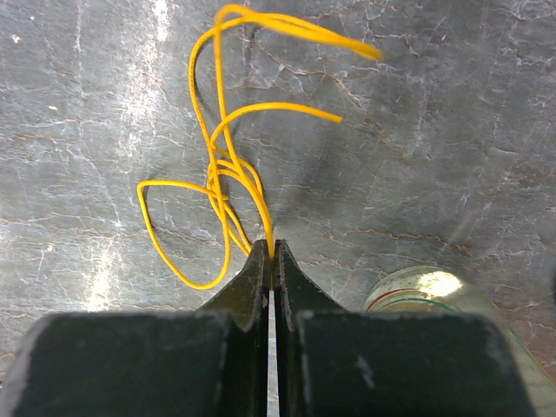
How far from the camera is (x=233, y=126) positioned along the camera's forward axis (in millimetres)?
140

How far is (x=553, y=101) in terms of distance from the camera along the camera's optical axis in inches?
5.24

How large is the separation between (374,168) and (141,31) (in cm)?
10.7

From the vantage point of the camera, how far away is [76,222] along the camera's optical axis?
0.163 metres

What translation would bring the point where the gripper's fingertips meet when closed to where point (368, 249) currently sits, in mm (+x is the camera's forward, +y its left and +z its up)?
(18, -48, -2)

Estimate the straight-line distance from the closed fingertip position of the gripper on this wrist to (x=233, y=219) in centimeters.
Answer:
2.5

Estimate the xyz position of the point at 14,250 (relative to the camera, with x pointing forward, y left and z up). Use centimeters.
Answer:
(17.1, 13.4, -2.1)

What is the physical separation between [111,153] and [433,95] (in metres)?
0.136

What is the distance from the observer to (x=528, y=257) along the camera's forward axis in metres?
0.168

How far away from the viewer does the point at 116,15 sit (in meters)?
0.122

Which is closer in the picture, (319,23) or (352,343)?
(352,343)

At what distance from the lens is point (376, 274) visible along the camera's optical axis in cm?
17.4

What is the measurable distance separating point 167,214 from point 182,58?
6.9 cm

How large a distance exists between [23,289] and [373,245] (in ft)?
0.617

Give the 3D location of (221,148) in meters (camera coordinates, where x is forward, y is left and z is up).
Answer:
(0.145, 0.024, 0.026)

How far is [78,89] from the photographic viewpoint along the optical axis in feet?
0.440

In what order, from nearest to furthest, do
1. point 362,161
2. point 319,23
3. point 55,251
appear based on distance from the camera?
point 319,23, point 362,161, point 55,251

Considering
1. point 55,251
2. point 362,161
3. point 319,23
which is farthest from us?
point 55,251

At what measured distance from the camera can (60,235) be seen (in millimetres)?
167

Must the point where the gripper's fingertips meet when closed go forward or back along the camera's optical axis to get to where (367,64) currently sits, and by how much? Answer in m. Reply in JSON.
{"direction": "back", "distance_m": 0.021}

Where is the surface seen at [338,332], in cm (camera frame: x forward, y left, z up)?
(3.8, -0.7, -1.4)

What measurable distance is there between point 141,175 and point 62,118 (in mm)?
38

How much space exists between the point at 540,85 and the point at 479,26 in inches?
1.40

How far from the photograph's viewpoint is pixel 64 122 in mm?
141

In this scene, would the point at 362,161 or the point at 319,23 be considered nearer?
the point at 319,23

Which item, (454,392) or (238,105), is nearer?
(454,392)

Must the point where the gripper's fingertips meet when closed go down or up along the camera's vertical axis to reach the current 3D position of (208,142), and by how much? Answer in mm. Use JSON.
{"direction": "up", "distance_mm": 46}
